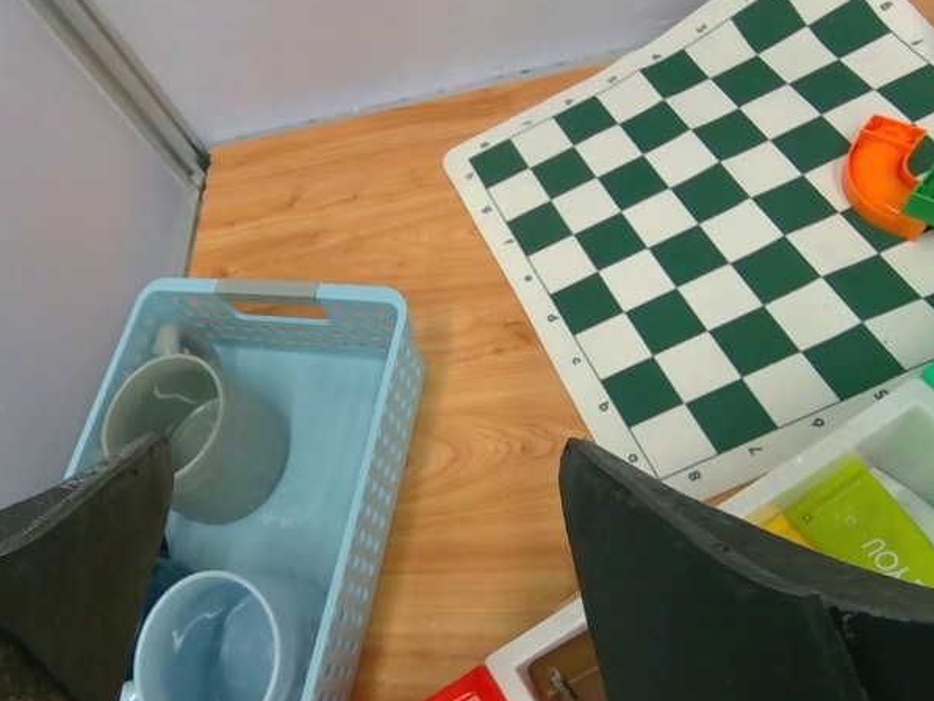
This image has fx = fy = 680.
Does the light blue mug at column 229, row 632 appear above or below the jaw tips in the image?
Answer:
Below.
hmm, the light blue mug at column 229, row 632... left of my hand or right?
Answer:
Left.
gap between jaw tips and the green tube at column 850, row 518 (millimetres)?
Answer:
Roughly 311 millimetres.
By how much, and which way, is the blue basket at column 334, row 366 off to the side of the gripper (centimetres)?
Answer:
2.7 centimetres to the left.
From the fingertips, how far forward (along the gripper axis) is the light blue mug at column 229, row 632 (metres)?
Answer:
Roughly 0.058 metres.
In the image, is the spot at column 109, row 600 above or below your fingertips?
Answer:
Below.
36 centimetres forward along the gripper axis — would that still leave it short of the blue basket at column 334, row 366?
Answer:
No.
